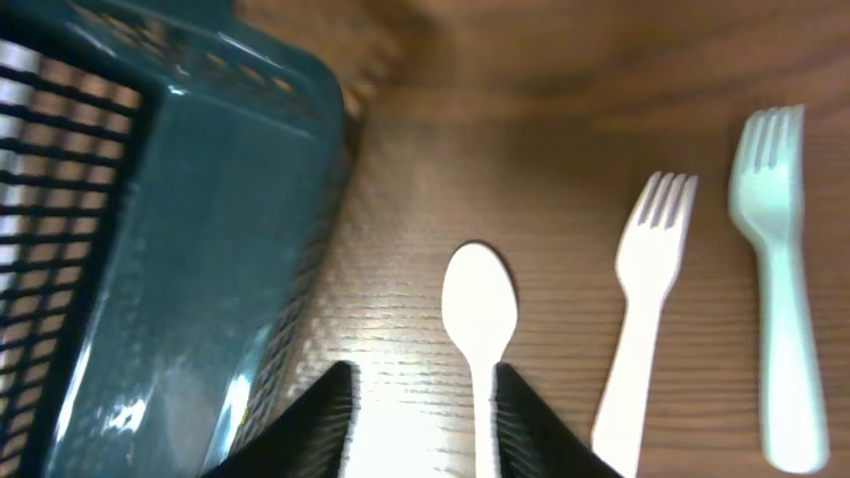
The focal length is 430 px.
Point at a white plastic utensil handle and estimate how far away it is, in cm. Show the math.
Position in the image: (794, 436)
Opposite edges: (761, 362), (815, 355)
Size in the image = √((815 - 761)² + (362 - 355)²) = 54 px
Physical size ≈ 2.3 cm
Distance from the camera = focal length × physical size / size in the image = 430 × 2.3 / 54 = 18.3 cm
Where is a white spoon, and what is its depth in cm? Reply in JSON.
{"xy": [480, 298], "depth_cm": 20.2}
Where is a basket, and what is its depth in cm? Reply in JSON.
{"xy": [175, 167], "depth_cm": 21.2}
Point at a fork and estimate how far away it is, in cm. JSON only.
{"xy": [656, 226], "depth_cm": 19.5}
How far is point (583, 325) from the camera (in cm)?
20.0
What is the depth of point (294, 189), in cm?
20.9
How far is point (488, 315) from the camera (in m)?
0.202
